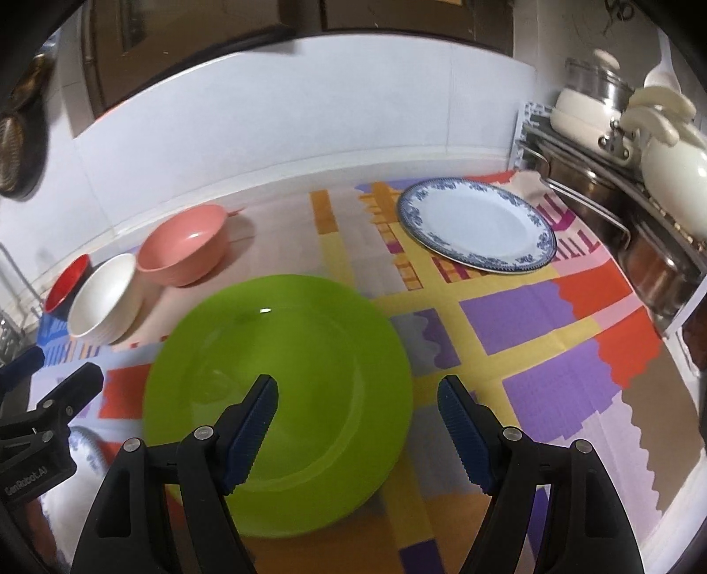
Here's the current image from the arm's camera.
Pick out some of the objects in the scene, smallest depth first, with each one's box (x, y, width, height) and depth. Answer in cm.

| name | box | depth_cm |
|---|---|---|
| green plate | [144, 275, 268, 262] | 17.1 |
| pink bowl | [137, 204, 91, 82] | 30.4 |
| white plate blue rim | [397, 177, 160, 97] | 31.8 |

